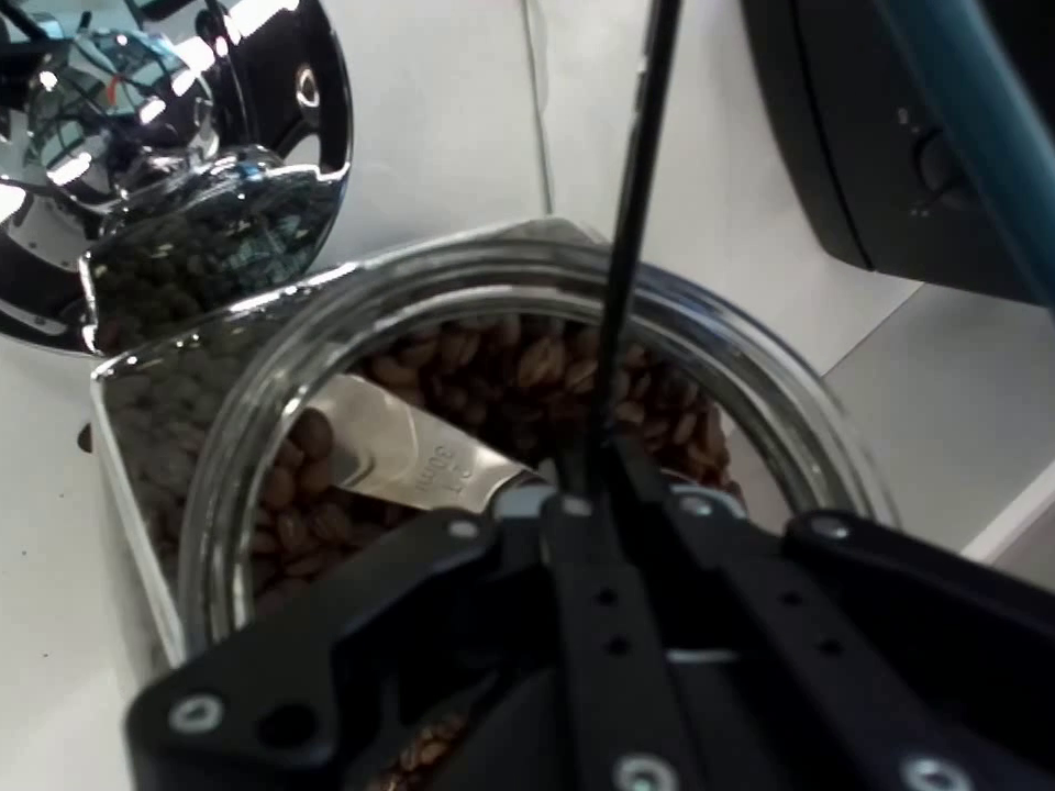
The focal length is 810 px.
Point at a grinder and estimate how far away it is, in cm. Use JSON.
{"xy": [873, 132], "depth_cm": 27.4}
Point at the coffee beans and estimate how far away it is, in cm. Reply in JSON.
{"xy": [537, 363], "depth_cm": 18.0}
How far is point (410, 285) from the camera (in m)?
0.16
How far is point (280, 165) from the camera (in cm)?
22.7
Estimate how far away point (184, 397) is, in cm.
17.1
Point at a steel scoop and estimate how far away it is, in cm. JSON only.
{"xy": [433, 450], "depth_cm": 17.3}
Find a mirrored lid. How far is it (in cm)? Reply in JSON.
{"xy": [114, 122], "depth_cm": 20.5}
